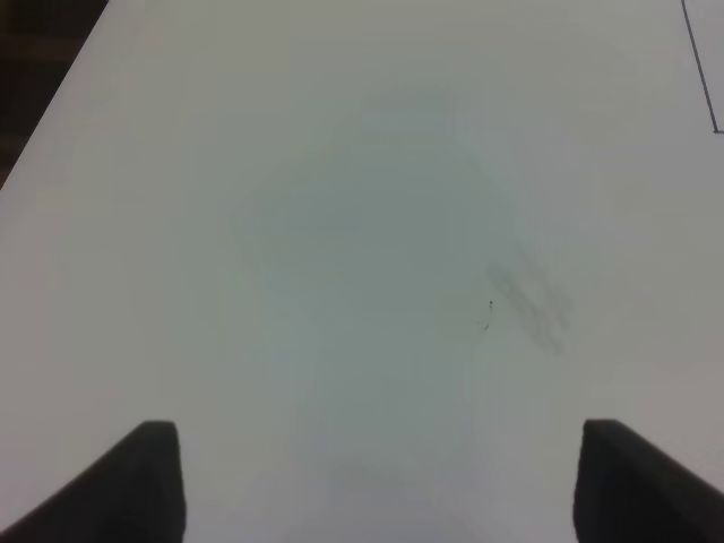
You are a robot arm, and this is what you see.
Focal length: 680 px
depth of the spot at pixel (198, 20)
525 millimetres
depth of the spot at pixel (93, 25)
517 millimetres
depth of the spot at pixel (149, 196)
434 millimetres
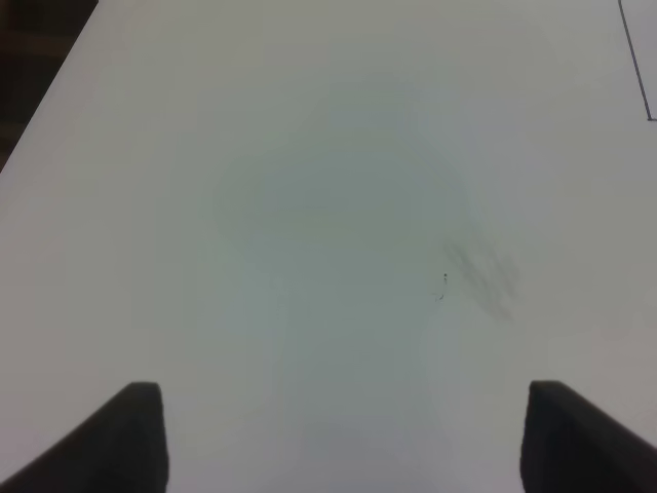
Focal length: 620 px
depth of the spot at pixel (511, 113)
482 millimetres
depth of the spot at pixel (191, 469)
107 millimetres
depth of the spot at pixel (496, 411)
109 millimetres
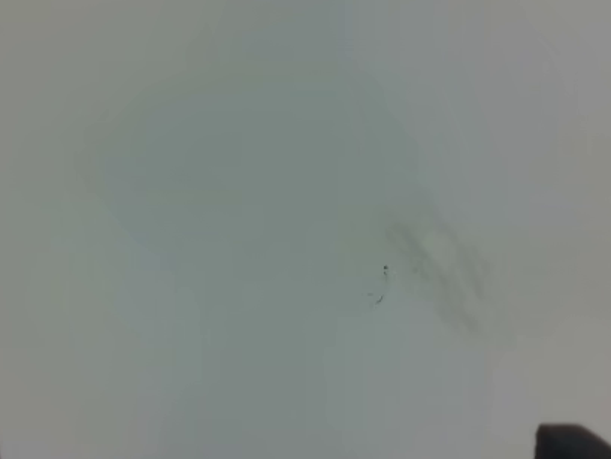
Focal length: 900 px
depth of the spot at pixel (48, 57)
452 millimetres
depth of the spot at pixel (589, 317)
406 millimetres
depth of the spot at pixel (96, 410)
358 millimetres
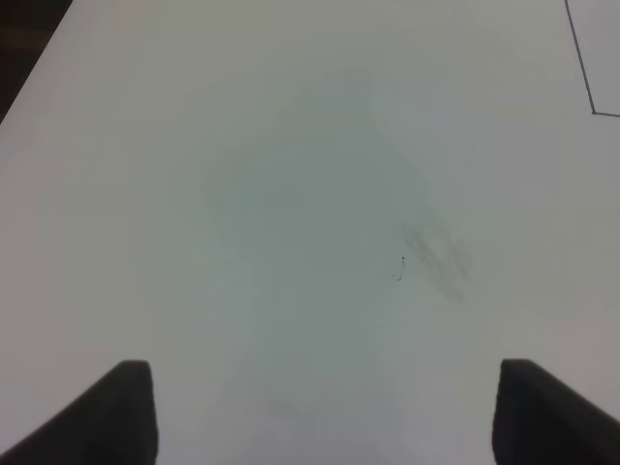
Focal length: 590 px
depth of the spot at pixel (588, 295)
399 millimetres
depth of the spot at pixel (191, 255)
396 millimetres
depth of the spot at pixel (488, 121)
478 millimetres
